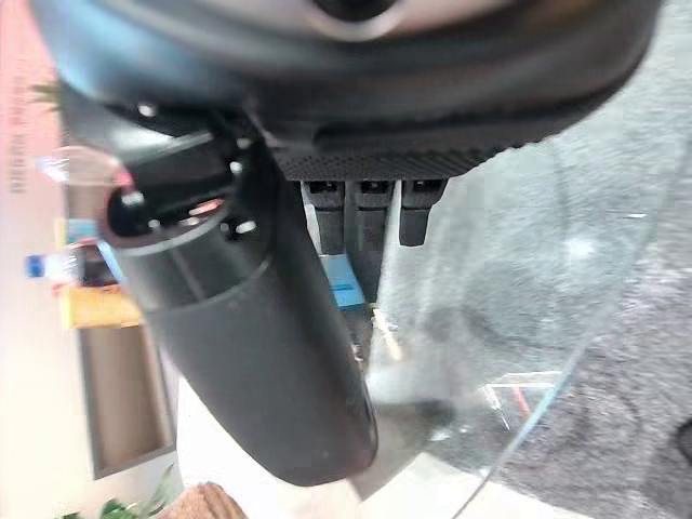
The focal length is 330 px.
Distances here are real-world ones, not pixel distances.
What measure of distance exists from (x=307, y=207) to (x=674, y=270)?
1.688ft

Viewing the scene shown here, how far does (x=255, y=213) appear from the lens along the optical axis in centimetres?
5.6

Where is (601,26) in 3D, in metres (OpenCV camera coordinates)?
(0.034, -0.032, 0.043)

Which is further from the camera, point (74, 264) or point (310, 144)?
point (74, 264)

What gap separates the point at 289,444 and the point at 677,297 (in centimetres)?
55.5

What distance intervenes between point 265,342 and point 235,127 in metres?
0.039

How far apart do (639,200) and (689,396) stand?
10.29 inches

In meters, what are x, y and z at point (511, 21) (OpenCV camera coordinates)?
(0.021, -0.031, 0.040)

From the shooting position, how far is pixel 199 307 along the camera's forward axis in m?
0.057

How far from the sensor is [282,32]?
0.041 m

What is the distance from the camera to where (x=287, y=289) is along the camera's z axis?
0.064 meters

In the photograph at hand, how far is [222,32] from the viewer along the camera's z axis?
4.1 cm

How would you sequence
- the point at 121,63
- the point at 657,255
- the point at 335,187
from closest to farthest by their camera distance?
the point at 121,63, the point at 335,187, the point at 657,255

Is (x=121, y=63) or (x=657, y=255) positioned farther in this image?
(x=657, y=255)

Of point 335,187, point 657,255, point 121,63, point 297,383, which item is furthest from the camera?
point 657,255

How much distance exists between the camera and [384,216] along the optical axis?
6.67 inches

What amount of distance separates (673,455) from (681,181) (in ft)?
1.181

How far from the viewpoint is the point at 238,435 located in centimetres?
8.2

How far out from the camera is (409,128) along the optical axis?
5.4 cm

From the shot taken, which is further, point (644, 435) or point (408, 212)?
point (644, 435)

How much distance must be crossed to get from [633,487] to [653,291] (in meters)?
0.281

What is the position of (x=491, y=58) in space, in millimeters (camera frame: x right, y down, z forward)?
(20, -28, 44)

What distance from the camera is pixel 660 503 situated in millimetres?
436
